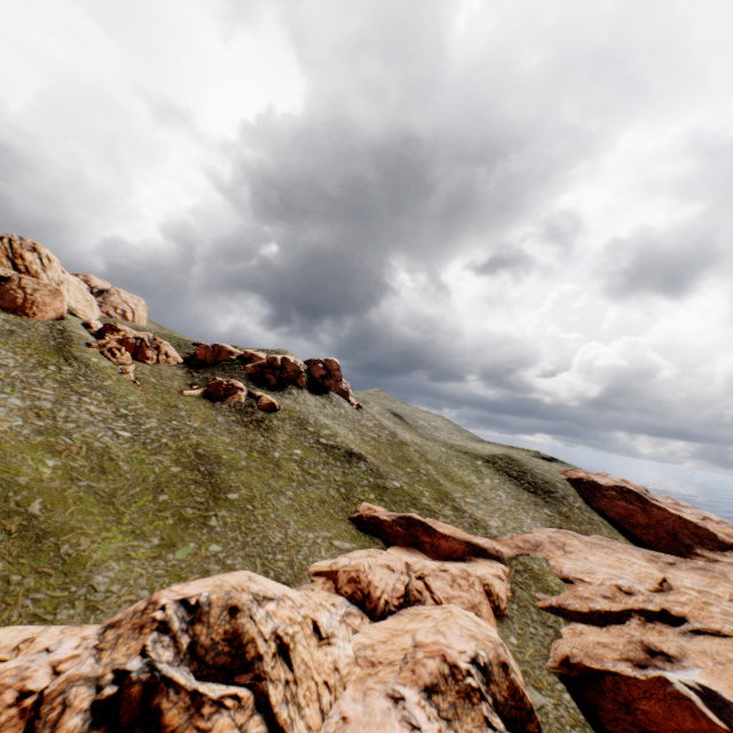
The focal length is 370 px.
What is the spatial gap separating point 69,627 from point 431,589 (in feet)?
84.3

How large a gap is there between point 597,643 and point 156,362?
67.6 m

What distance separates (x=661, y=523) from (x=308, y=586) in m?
65.1

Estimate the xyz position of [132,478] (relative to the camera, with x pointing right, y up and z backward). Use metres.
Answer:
(-22.35, -10.65, -34.97)

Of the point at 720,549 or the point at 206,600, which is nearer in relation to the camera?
the point at 206,600

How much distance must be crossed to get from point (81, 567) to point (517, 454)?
75.3 metres

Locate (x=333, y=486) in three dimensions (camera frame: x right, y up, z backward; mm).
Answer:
(-4166, -15277, -46781)

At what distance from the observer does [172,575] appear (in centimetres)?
2670

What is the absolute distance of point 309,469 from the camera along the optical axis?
4838 centimetres

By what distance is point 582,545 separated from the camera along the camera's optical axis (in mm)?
49375

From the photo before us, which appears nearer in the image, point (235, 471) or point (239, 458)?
point (235, 471)

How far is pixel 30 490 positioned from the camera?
28094mm

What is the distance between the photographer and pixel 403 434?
7331 cm

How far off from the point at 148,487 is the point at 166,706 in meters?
23.3

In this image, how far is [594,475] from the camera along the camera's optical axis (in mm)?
78250

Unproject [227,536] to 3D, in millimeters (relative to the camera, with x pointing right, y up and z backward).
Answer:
(-12085, -14770, -31828)

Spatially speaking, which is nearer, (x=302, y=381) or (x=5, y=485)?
(x=5, y=485)

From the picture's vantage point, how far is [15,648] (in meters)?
19.0

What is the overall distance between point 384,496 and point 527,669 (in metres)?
22.7

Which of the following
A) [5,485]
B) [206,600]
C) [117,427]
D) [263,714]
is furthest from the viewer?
[117,427]

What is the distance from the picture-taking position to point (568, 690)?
93.7 ft

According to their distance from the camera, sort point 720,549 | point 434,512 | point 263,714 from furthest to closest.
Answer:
point 720,549 > point 434,512 > point 263,714

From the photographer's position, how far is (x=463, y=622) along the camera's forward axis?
2552cm
